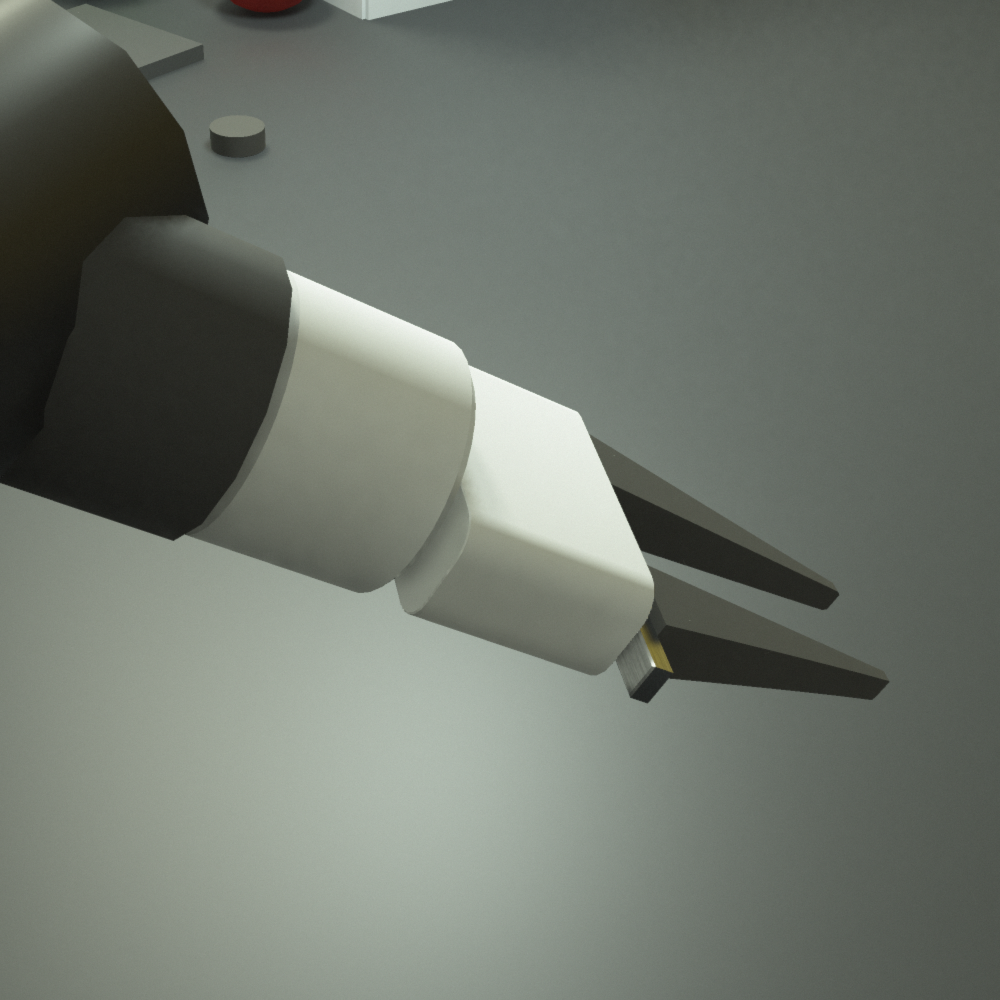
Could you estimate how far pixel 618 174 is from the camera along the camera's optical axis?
917 mm

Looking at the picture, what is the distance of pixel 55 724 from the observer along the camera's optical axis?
0.55 metres

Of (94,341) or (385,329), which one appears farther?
(385,329)

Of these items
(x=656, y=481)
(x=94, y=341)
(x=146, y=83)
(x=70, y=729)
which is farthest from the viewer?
(x=70, y=729)

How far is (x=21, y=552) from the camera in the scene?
621mm

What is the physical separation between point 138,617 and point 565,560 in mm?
276

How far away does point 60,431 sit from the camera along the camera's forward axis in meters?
0.32

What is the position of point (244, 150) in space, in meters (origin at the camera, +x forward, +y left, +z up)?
(0.914, 0.142, 0.194)

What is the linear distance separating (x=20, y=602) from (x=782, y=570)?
11.46 inches

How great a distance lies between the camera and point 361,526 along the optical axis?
1.149 feet

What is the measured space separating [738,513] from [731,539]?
8.68 inches

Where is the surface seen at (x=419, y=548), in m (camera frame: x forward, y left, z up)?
(0.357, 0.017, -0.011)

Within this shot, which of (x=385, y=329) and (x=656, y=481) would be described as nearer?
(x=385, y=329)

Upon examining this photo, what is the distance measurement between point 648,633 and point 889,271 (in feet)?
1.67

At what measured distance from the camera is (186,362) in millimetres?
322

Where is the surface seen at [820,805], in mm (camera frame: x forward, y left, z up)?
(531, -103, -98)

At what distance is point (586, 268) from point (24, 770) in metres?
0.41

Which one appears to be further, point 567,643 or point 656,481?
point 656,481

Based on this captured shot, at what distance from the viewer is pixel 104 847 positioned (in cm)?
50.5

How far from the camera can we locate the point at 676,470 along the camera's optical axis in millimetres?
683

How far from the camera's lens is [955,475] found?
687mm

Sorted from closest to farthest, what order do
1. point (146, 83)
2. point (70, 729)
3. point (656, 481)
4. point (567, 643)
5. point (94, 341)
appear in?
point (94, 341) < point (146, 83) < point (567, 643) < point (656, 481) < point (70, 729)

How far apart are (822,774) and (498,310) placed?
32.2 cm
